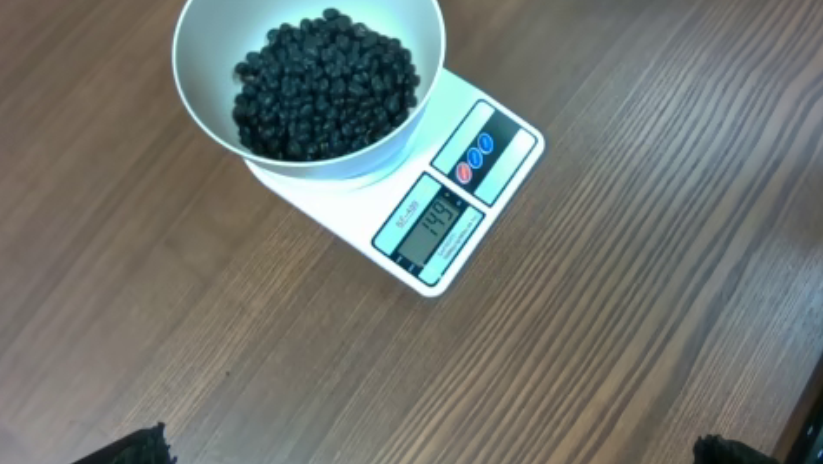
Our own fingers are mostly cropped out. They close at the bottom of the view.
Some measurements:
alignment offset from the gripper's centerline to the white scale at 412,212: 2.6 centimetres to the left, 7.3 centimetres down
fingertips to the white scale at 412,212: 31.7 centimetres
